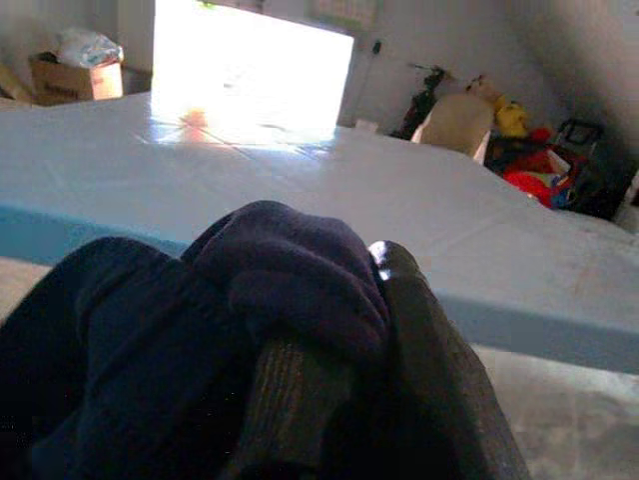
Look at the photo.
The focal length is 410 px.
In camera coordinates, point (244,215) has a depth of 7.4 cm.
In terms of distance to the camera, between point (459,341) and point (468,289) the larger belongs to point (468,289).
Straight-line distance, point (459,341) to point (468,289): 26.7 cm.
